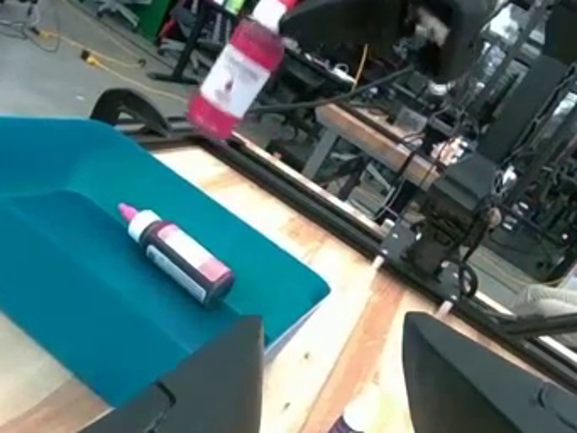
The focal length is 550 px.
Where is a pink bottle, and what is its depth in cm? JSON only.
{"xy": [252, 54], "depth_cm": 35.4}
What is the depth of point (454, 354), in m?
0.085
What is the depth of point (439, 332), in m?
0.094
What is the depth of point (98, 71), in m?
3.698
